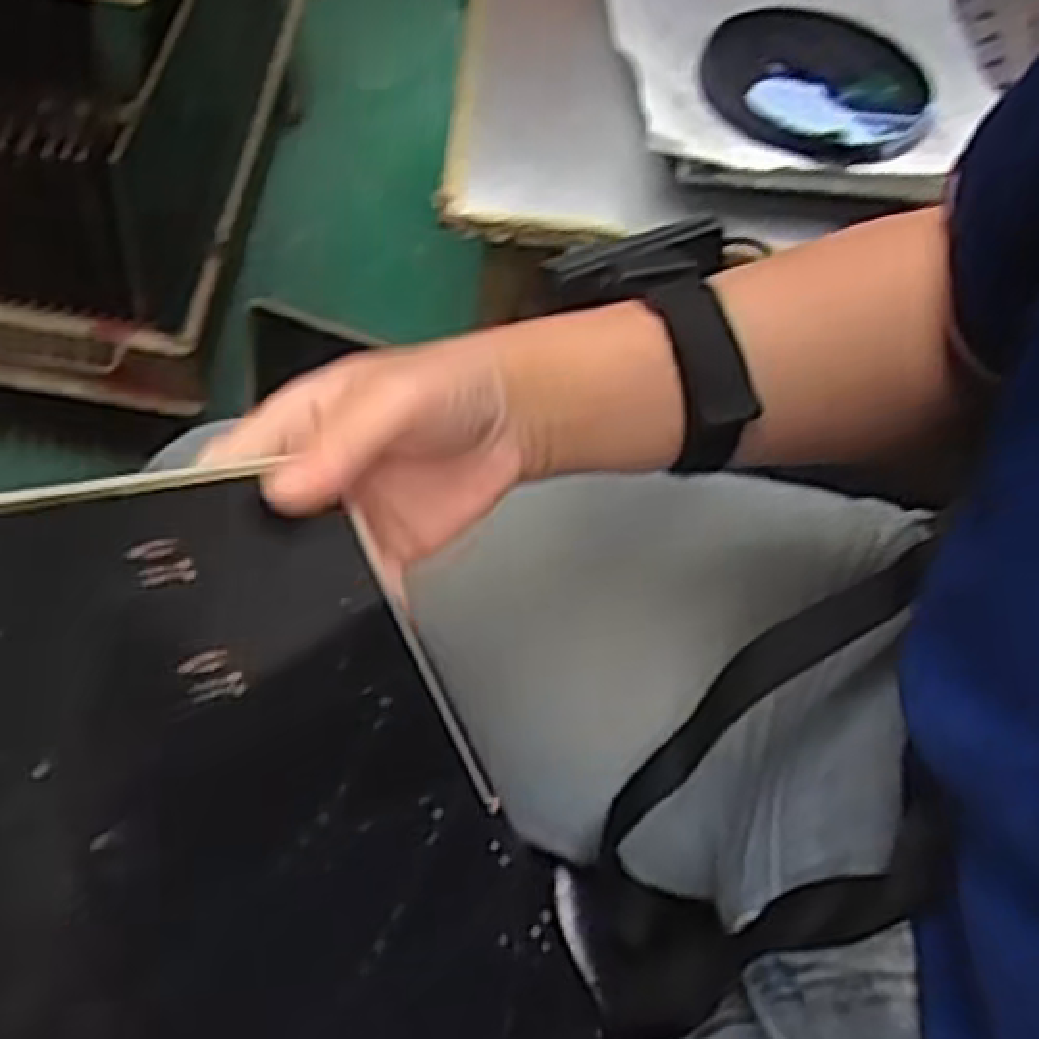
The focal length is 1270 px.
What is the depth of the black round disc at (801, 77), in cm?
69.1
